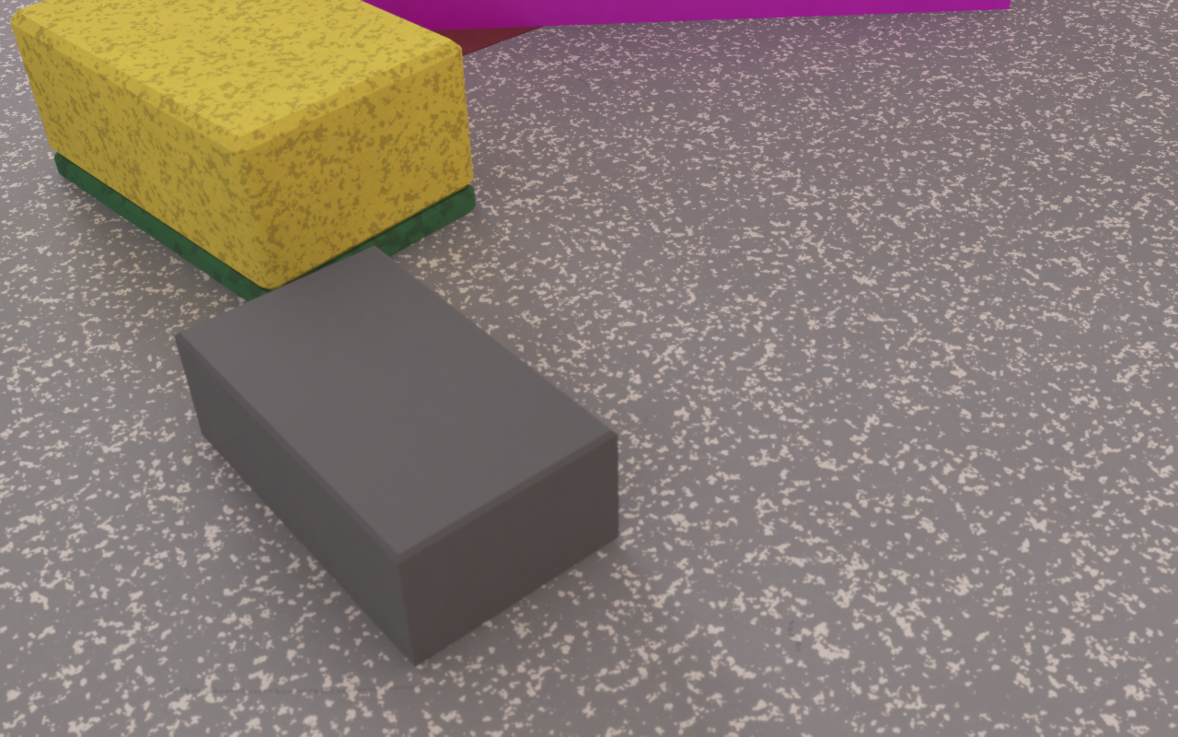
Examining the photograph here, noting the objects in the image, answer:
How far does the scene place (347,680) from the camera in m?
0.193

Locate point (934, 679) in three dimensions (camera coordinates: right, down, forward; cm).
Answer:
(5.0, 4.5, 19.1)

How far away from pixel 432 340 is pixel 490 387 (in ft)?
0.053

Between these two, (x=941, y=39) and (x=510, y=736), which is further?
(x=941, y=39)

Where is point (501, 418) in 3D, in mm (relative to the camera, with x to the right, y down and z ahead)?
(-13, 8, 200)

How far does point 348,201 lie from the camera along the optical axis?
0.260 metres

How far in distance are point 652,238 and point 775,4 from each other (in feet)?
0.373

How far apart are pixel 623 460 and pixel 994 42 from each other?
0.618ft

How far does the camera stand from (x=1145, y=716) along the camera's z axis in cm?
18.5

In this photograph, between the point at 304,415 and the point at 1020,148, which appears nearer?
the point at 304,415

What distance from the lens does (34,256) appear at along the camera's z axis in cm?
28.0

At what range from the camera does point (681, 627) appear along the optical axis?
0.199 meters

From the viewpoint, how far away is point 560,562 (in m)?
0.205

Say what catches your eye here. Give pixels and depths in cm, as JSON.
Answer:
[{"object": "box", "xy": [403, 447], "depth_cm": 19.6}]

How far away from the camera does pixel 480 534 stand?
0.188 metres

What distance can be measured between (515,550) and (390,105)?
10.4cm

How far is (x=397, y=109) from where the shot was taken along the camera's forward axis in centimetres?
25.9
